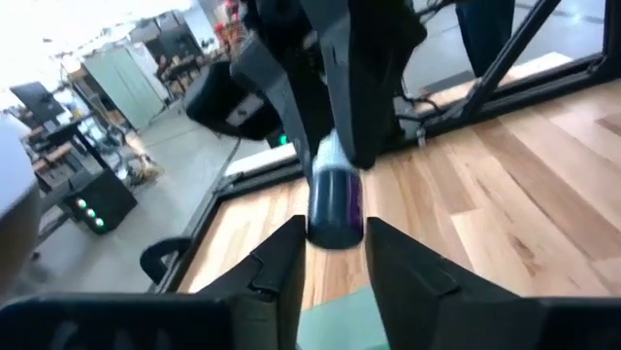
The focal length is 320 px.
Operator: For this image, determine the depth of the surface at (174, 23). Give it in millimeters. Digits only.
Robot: 4798
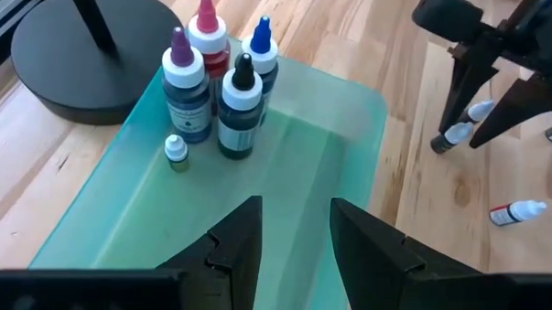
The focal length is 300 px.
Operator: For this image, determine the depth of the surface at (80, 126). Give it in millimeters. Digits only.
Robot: 272
